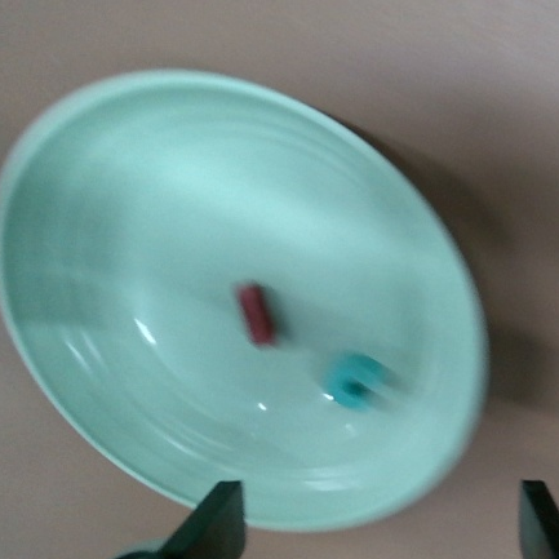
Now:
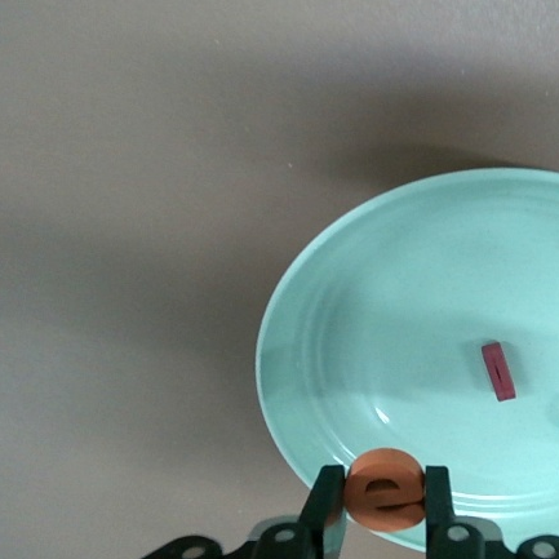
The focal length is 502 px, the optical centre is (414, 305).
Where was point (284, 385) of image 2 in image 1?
[29, 277]
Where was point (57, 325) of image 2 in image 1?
out of view
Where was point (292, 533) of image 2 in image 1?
on the gripper
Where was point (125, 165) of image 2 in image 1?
out of view
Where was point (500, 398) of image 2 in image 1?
[253, 338]
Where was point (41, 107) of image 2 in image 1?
out of view
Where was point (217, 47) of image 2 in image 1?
out of view
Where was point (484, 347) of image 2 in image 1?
[242, 280]
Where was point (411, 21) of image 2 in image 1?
out of view
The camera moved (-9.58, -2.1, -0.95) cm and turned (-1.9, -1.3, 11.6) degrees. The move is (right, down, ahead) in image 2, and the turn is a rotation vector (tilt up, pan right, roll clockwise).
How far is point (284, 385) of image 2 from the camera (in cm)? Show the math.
Same point in image 1: (29, 277)
Lens distortion: small
With the camera's turn undone = (29, 277) rotated by (1.9, 1.3, -11.6) degrees = (47, 337)
Shift in x = 47 − 284 = -237 px
Pixels from centre = 47 − 414 = -367 px
Depth = (focal length × move right − pixels from centre × move ahead) ÷ shift = (502 × (-9.58) − (-367) × (-0.95)) ÷ (-237) = (-4809.16 − 348.65) ÷ (-237) = -5157.81 ÷ (-237) = 21.8 cm
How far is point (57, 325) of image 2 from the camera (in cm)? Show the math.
Same point in image 1: out of view, so can't triangulate
Estimated depth ≈ 23.8 cm
